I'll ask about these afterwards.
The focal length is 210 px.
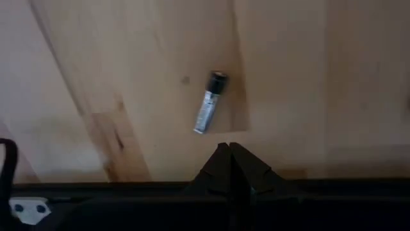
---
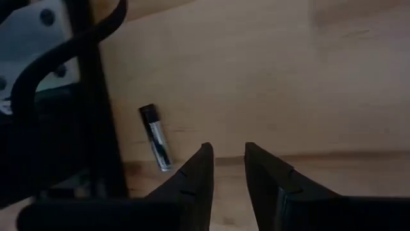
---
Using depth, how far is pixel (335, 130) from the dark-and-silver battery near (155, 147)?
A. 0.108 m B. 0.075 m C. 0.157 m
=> A
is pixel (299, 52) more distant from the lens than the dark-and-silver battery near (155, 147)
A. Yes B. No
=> B
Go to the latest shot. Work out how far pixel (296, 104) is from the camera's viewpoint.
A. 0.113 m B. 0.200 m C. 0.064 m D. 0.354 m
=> A
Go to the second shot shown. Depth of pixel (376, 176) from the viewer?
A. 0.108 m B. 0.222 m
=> A
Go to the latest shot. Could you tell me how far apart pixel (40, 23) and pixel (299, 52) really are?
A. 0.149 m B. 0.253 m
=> A
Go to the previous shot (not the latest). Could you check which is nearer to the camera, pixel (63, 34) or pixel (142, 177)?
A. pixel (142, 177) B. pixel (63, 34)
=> B
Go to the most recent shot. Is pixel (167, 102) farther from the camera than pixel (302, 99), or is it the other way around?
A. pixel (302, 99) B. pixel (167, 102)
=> B
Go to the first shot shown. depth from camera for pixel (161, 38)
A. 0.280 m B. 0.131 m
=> B
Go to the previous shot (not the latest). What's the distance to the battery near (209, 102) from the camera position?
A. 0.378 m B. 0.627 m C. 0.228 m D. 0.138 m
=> D
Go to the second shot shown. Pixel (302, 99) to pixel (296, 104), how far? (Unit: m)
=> 0.003 m
